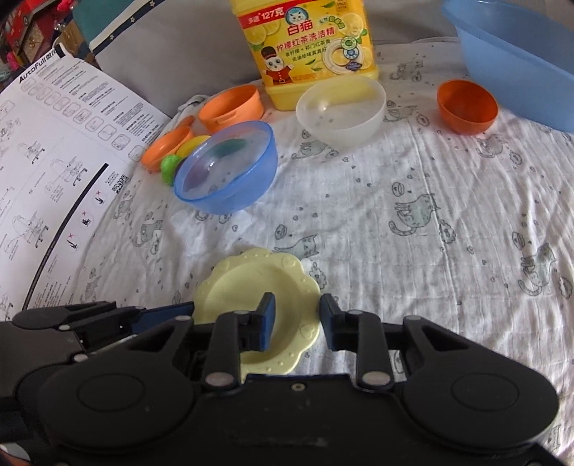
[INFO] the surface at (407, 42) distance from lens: 314 millimeters.
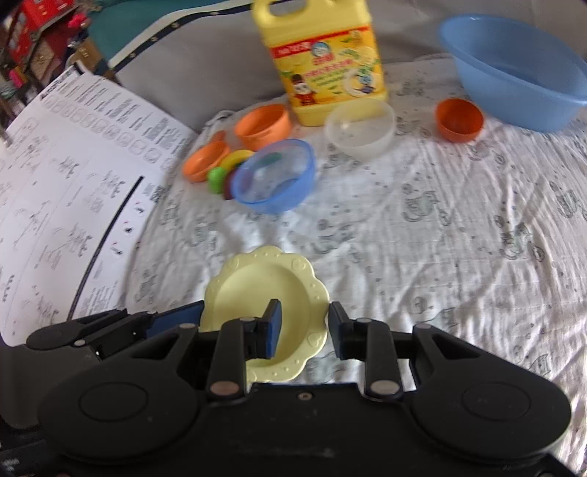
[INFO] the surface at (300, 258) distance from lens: 173 millimeters.
